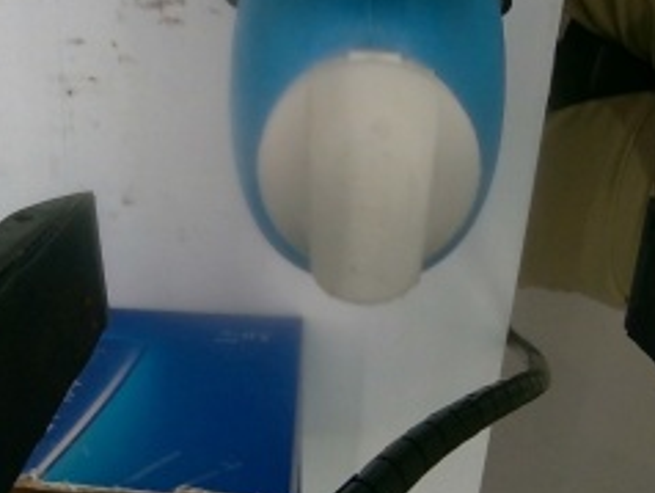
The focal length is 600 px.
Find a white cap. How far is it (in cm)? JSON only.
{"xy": [367, 155], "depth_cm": 8.3}
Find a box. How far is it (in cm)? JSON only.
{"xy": [174, 428], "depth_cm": 28.7}
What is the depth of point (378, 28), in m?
0.10
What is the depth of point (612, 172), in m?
0.48
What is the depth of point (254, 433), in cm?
28.5
